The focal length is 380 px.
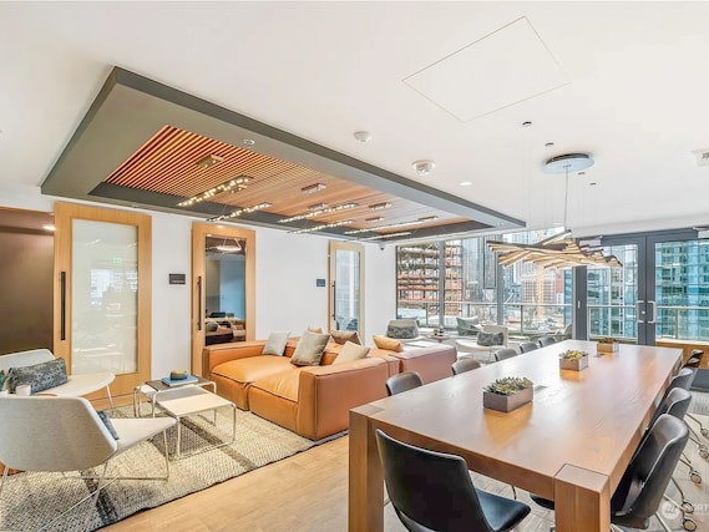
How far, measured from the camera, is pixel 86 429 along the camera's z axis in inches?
87.8

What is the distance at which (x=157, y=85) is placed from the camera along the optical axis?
2015 millimetres

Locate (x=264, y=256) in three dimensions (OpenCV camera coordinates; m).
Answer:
(-1.54, -0.17, 6.51)

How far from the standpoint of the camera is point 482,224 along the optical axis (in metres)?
6.26

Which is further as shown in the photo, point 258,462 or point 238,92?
point 258,462

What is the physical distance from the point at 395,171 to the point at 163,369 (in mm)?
4227

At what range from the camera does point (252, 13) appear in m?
1.52

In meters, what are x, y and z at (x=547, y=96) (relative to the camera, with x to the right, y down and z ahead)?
(1.09, -0.96, 2.13)

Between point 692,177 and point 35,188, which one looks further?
point 35,188

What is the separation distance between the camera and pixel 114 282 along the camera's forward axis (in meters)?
4.97

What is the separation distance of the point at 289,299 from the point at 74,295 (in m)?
3.17

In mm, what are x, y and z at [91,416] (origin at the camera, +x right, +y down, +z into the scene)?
(-1547, 887, 2231)

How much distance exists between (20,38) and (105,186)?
279 cm

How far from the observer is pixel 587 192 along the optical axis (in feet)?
13.9

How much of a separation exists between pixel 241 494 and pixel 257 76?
8.72 ft

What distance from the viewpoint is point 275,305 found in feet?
21.8

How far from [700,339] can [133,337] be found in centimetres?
810

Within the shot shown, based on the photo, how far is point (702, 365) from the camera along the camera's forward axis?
18.0 feet

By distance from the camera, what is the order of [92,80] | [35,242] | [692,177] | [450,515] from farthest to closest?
[35,242] > [692,177] > [92,80] > [450,515]

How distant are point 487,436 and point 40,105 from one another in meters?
3.15

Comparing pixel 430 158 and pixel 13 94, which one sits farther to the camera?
pixel 430 158

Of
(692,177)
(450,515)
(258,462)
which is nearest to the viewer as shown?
(450,515)

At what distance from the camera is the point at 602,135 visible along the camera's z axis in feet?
8.76
